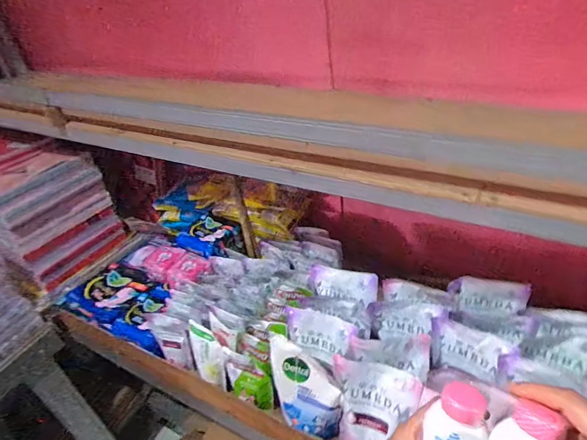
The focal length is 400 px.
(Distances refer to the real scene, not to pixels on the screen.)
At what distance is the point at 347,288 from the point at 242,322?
0.21 meters

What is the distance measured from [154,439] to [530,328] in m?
1.49

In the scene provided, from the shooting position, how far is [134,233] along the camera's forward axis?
1.10 m

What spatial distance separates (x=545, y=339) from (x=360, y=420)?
31.9 centimetres

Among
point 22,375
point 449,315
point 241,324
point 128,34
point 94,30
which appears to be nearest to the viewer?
point 94,30

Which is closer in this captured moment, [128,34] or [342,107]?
[128,34]

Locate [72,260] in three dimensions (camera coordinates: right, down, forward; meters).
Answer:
(-0.553, 0.100, 1.010)

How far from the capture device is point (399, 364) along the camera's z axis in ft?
2.13

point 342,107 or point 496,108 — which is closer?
point 496,108

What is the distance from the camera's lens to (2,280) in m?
0.91

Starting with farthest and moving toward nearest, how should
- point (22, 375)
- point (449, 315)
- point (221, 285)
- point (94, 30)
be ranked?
point (22, 375) → point (221, 285) → point (449, 315) → point (94, 30)

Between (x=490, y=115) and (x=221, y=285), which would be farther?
(x=221, y=285)

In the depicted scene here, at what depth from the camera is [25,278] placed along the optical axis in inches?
37.53

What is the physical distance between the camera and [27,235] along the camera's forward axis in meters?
0.93

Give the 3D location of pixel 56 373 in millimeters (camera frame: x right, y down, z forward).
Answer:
(-634, 411, 1081)

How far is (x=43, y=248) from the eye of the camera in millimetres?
973

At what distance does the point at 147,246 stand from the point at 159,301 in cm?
23.8

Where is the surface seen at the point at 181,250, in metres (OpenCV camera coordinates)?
(-0.267, 0.073, 0.960)

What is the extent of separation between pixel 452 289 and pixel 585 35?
48.5 centimetres

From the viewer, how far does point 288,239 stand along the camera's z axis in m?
0.98

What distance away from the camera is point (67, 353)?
3.454 feet

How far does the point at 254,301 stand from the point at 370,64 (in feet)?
1.76

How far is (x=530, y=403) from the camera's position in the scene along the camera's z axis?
304mm
